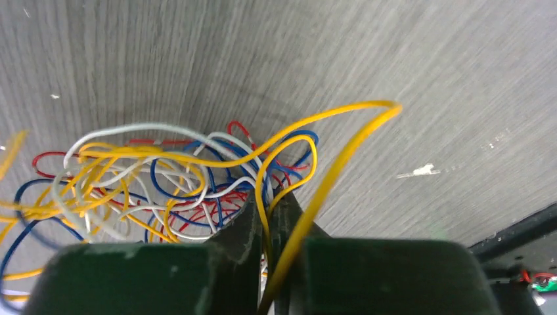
Prompt: So how far is point x=500, y=215 from point x=373, y=35? Answer in inches. Number only.
Response: 6.6

Prompt: Any idea how far point x=517, y=71 is from point x=218, y=91? Answer in inches. Number only.
Response: 4.9

Prompt: Work out how much farther point x=500, y=215 lies from the camera than point x=373, y=35 does. Answer in inches. Number only.
Response: 3.4

